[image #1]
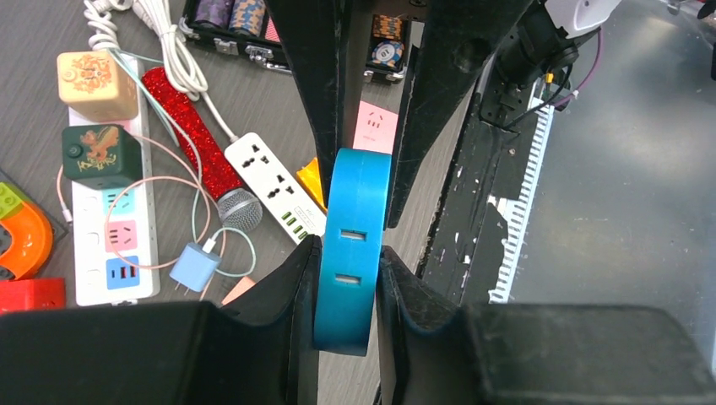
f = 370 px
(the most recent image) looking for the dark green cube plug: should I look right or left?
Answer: Left.
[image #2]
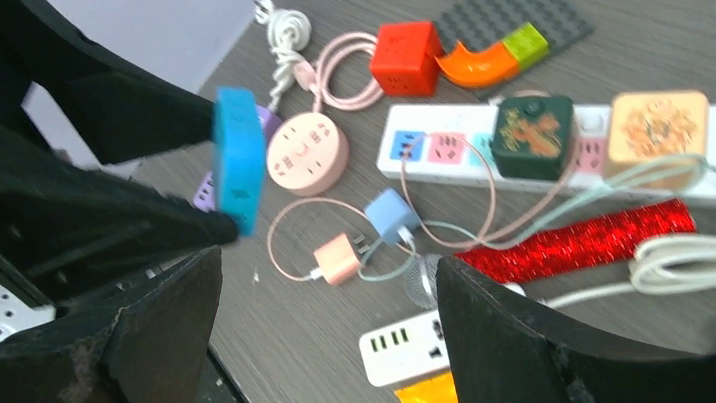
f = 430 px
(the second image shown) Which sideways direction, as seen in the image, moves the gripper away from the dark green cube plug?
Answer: Left.
